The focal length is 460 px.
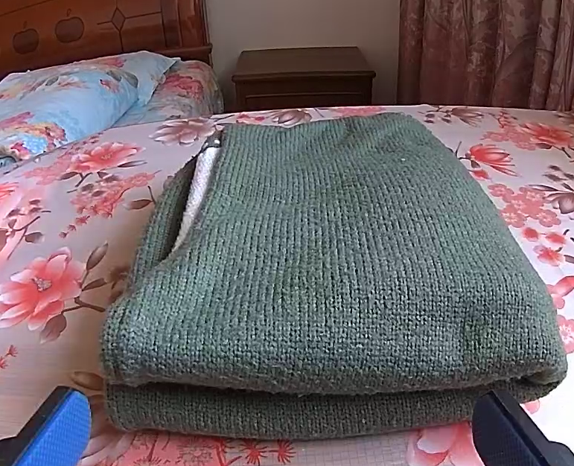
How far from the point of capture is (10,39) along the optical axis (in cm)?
151.2

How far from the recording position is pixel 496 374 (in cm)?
17.4

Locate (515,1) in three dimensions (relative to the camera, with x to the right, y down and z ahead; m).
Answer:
(0.450, -0.461, 0.742)

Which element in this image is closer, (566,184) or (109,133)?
(566,184)

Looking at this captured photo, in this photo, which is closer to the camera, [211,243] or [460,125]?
[211,243]

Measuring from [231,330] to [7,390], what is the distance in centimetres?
16.4

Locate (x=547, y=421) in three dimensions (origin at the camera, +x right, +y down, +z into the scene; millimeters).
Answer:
(136, 96, 196)

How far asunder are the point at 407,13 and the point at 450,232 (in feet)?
4.816

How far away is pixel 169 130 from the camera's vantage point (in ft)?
1.706

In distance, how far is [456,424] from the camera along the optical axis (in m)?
0.202

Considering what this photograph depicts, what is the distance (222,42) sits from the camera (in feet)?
5.595

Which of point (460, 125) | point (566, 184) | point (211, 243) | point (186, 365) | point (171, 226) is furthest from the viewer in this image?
point (460, 125)

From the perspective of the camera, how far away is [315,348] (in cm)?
17.1

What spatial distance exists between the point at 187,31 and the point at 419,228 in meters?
1.601

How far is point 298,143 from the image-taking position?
32.2cm

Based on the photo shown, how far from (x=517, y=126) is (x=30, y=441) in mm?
570

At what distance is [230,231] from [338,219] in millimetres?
55

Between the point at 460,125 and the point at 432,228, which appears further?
the point at 460,125

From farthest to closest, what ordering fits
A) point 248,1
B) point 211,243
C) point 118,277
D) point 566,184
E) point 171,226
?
point 248,1
point 566,184
point 118,277
point 171,226
point 211,243

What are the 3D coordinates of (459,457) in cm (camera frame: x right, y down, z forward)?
(8.2, 10.5, 18.7)

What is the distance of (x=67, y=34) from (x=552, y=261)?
5.910 feet

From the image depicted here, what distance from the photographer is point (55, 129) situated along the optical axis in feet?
2.805

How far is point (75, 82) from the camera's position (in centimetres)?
102.1
